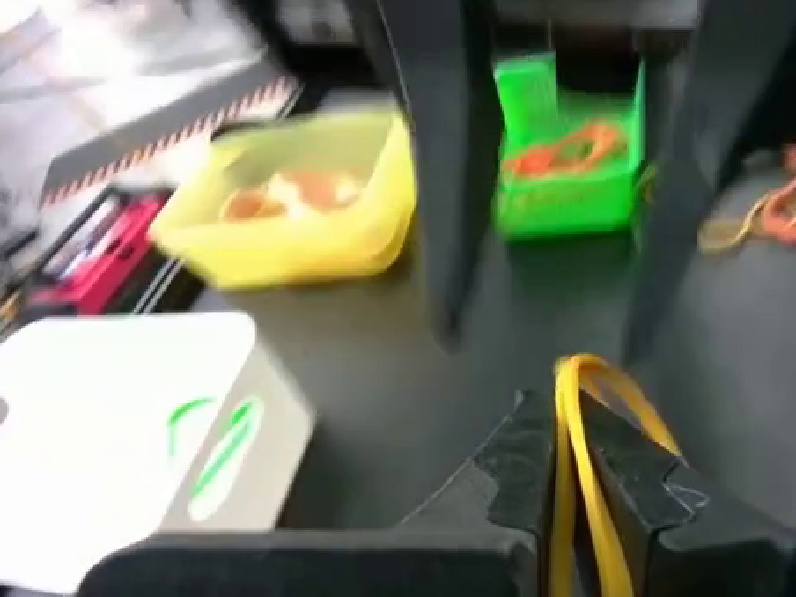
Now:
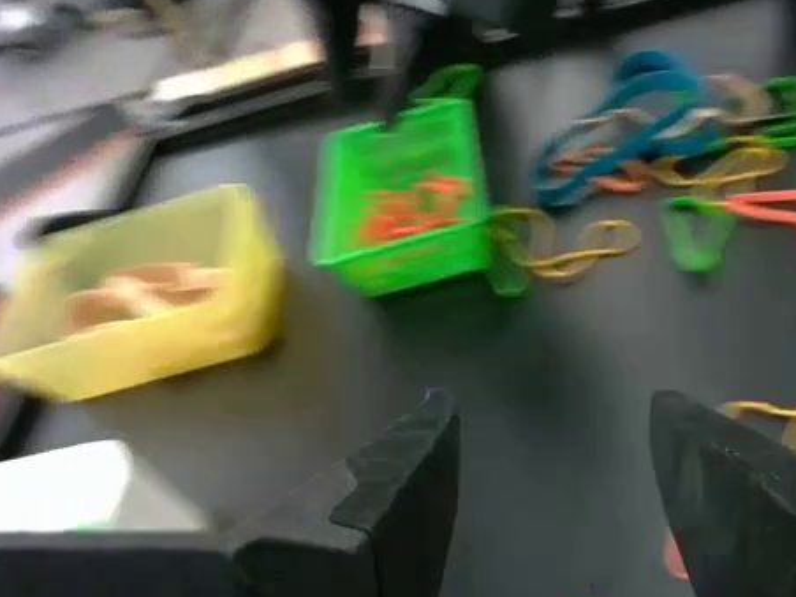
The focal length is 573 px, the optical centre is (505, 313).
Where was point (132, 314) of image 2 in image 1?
[285, 214]
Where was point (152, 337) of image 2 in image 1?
[296, 237]
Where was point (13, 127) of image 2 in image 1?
[217, 57]
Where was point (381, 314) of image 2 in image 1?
[512, 256]
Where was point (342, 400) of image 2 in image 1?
[458, 332]
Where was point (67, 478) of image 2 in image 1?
[204, 347]
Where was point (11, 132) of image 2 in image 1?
[215, 61]
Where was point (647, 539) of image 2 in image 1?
hidden
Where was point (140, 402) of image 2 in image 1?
[275, 299]
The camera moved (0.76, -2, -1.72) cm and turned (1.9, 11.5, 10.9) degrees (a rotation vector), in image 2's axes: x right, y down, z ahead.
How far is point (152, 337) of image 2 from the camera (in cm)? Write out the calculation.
In image 1: (296, 237)
Lens distortion: small
Without the rotation = (296, 237) rotated by (-1.9, -11.5, -10.9) degrees = (144, 306)
Disparity in y = 306 - 337 = -31 px
Pixels from centre = 306 - 313 = -7 px
Depth = (focal length * move down - pixels from centre * move ahead) / disparity = (573 * (-2) - (-7) * (-1.72)) / (-31) = (-1146 - 12.04) / (-31) = -1158.04 / (-31) = 37.4 cm
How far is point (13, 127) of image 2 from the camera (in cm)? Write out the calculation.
In image 1: (217, 57)
Lens distortion: small
Without the rotation = (217, 57) rotated by (-1.9, -11.5, -10.9) degrees = (10, 122)
Disparity in y = 122 - 127 = -5 px, too small to triangulate
Depth ≈ 291.9 cm
